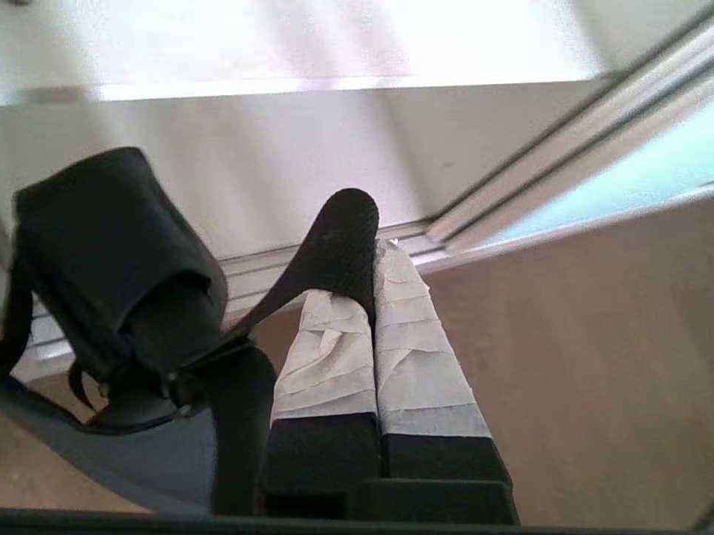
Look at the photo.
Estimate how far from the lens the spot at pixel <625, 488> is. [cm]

around 111.1 centimeters

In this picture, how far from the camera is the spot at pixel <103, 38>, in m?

around 0.333 meters

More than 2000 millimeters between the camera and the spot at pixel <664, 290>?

no

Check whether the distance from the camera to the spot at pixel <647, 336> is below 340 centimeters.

yes

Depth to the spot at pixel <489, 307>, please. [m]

around 1.177 meters

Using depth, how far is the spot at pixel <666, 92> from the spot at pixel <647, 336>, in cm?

around 90.3 centimeters

